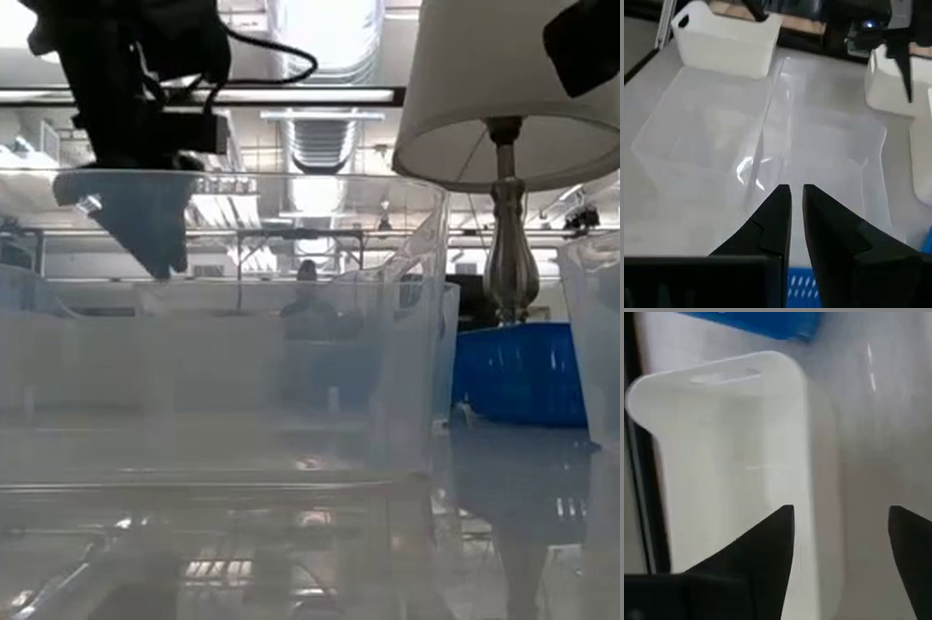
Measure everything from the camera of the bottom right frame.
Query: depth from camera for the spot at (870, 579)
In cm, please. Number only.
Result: 21.7
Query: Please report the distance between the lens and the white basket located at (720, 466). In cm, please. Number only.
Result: 28.1
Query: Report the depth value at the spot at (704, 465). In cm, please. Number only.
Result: 28.3
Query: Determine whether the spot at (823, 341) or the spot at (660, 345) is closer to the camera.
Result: spot at (823, 341)
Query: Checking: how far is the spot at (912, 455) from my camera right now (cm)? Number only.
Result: 19.4
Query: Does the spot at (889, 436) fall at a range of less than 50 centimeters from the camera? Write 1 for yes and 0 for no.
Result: 1
